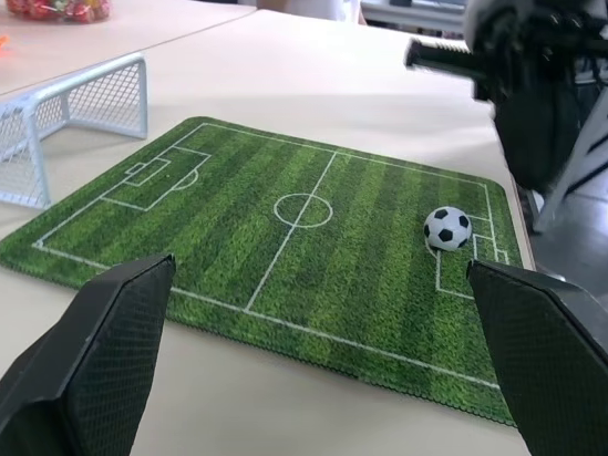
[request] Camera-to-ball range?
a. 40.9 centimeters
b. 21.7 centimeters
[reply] b. 21.7 centimeters
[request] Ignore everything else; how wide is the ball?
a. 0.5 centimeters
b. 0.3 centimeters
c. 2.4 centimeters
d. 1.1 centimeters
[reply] c. 2.4 centimeters
